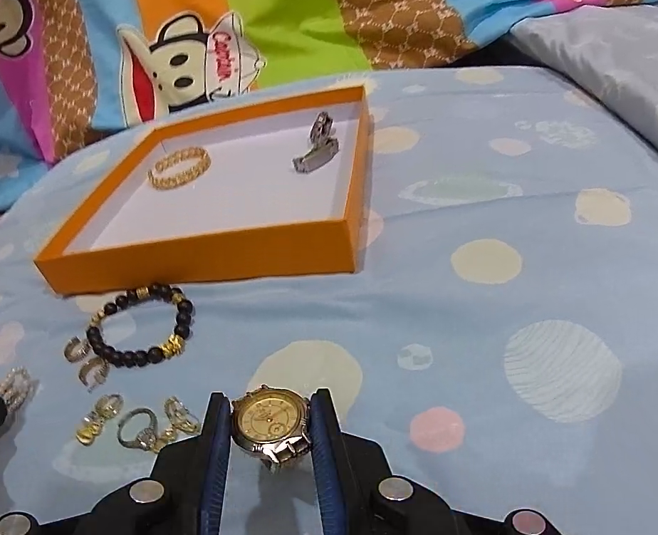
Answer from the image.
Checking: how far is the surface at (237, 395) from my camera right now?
0.18 m
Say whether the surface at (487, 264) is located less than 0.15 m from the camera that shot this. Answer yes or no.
no
